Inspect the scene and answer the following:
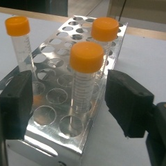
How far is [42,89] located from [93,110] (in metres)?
0.052

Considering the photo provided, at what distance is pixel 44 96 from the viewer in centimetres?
13.5

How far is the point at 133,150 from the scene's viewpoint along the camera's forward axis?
187mm

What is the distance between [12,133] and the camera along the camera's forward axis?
7.3 cm

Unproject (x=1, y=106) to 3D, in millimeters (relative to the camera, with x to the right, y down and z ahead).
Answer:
(-39, 12, 68)

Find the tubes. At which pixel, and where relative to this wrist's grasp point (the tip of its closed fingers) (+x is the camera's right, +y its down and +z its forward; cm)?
[83, 75], offset (1.0, -1.1, -1.4)

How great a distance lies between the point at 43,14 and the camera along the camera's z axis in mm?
536

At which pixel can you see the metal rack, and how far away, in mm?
(50, 137), 108 mm

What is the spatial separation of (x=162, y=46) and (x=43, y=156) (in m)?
0.359

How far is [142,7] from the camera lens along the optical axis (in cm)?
140.9

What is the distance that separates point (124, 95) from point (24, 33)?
0.098 metres

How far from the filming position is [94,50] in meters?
0.095

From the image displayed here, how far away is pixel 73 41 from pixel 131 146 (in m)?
0.156

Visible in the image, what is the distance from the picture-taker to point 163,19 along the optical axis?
1413mm

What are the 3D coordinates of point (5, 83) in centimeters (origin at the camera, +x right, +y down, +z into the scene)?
(-7.7, 0.0, 14.2)

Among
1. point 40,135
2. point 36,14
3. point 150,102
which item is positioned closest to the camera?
point 150,102

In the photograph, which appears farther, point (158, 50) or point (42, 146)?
point (158, 50)

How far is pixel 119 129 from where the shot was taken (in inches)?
8.13

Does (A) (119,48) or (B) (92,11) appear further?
(B) (92,11)
